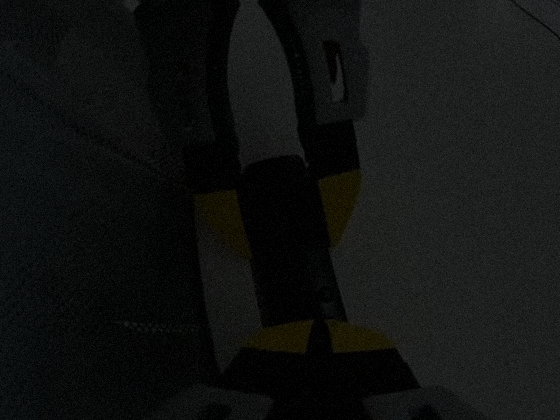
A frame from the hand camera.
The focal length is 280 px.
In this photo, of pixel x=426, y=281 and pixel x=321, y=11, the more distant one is pixel x=426, y=281.
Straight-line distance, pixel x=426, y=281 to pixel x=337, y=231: 6.2cm.
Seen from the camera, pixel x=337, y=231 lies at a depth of 14.2cm.
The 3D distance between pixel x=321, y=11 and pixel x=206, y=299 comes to 15.2cm.
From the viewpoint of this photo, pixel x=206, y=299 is 15.3cm away.
